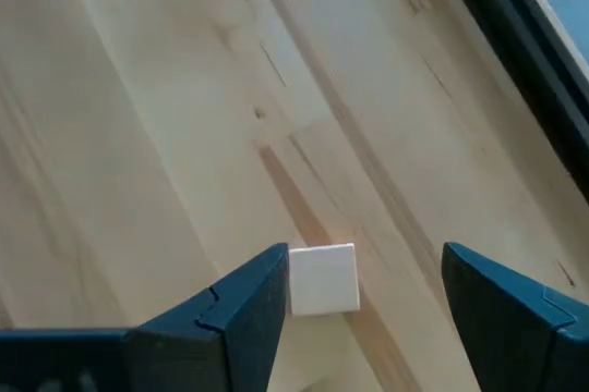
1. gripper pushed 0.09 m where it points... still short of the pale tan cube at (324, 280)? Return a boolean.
False
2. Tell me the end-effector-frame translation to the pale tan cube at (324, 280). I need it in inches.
It's 0.6 in to the left, 1.7 in down and 2.0 in forward.
